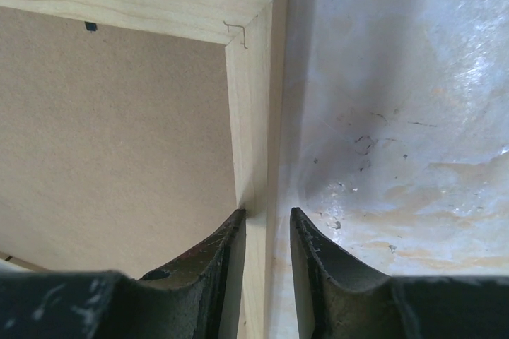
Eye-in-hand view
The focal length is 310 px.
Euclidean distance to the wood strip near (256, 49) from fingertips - 3.1 in
